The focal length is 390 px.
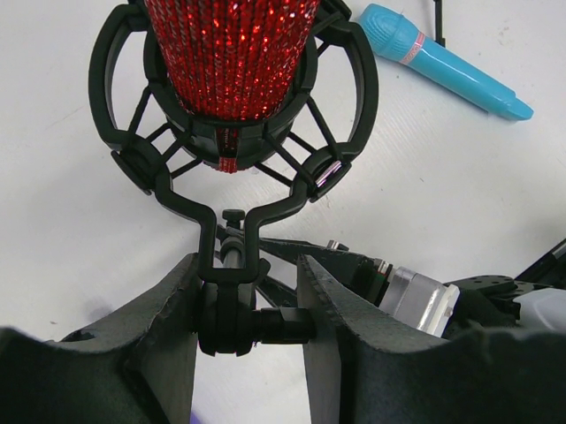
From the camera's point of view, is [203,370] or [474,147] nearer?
[203,370]

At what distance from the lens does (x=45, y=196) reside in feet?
1.264

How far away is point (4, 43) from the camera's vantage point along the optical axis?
379 mm

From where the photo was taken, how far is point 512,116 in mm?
470

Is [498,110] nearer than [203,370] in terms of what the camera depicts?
No

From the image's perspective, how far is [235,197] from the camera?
1.386 ft

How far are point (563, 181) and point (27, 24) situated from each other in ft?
2.132

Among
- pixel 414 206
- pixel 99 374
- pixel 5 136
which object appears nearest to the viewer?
pixel 99 374

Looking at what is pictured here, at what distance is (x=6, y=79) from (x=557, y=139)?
64.4cm

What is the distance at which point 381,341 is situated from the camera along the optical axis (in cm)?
6.8

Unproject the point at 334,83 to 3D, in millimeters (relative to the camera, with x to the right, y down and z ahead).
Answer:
(59, -147, 445)

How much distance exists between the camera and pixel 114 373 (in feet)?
0.158

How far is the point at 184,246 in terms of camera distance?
1.353ft

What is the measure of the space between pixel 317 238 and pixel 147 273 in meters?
0.191

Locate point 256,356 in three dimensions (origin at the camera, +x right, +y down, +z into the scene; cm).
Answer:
(-3.1, 16.1, 42.5)

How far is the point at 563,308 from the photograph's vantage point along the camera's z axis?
0.261 m

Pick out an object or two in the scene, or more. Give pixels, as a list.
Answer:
- black ring mount (233, 142)

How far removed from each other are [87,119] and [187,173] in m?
0.120
